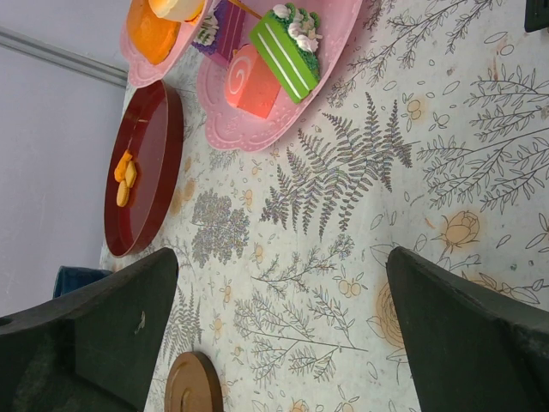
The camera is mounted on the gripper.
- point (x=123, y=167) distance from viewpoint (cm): 68.7
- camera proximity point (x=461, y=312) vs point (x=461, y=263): point (x=461, y=312)
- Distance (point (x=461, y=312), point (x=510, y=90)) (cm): 14.9
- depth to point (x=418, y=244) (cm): 21.1
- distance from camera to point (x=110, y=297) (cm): 9.5
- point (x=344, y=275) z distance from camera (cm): 25.1
